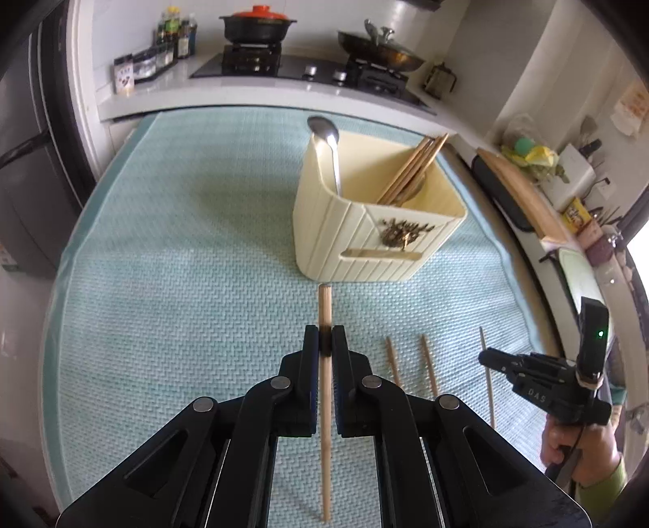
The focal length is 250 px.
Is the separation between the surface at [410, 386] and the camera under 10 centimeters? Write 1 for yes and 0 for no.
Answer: 0
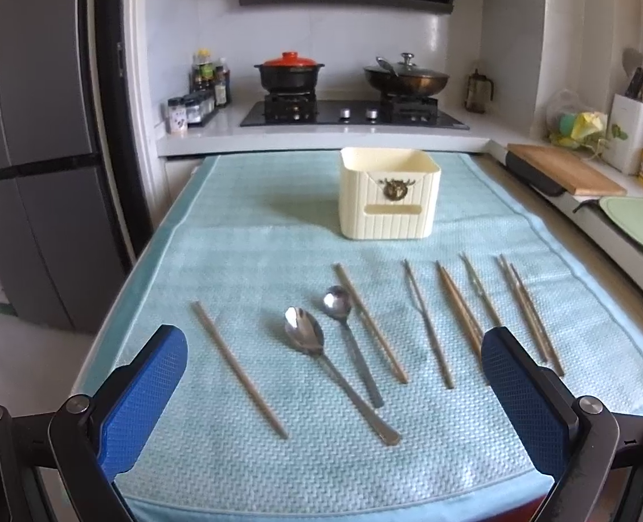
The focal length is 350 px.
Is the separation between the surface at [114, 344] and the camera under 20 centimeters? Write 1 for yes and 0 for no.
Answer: 0
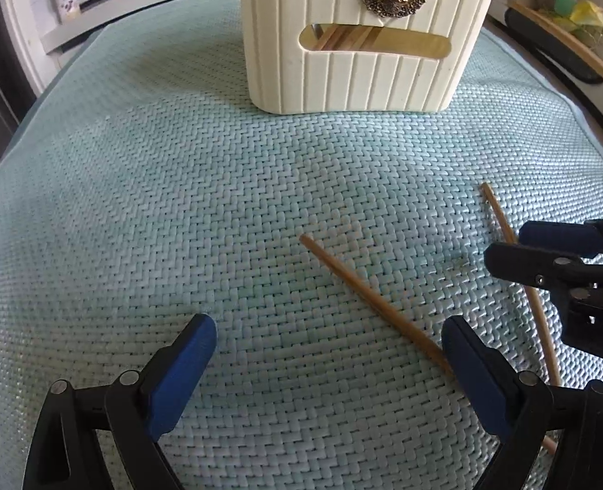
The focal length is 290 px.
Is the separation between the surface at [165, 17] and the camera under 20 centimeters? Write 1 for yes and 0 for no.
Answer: 0
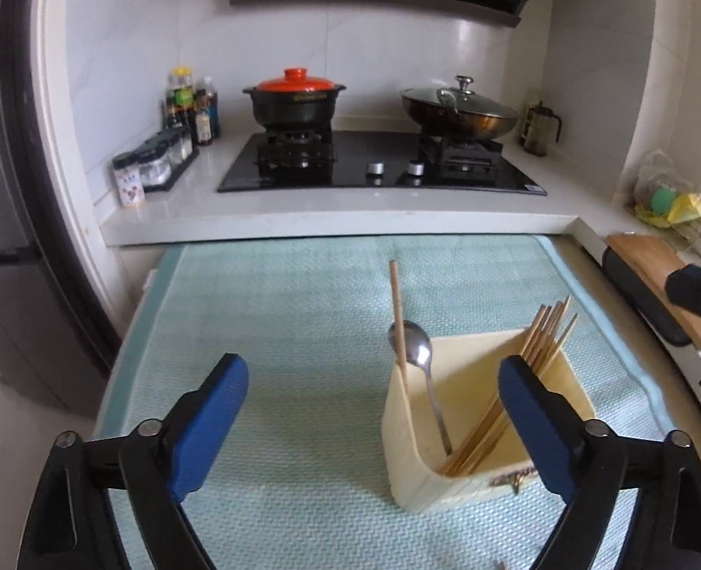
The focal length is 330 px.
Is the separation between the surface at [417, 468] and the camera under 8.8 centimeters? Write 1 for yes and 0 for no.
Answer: 0
